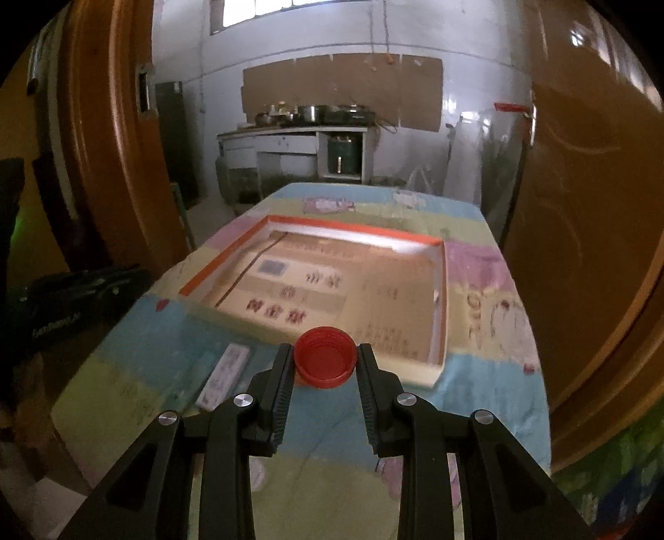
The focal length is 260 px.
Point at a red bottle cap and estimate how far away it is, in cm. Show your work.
Position in the image: (325, 357)
Opposite edges: (325, 326), (325, 389)
Apparent span = 389 - 326 = 63 px
Actual span ≈ 3.1 cm
Distance = focal length · actual span / apparent span = 260 · 3.1 / 63 = 12.8 cm
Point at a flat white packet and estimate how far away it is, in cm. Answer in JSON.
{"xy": [224, 376], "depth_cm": 21.6}
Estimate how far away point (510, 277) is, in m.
0.334
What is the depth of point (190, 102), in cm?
200.3
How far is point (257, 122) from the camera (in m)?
1.698
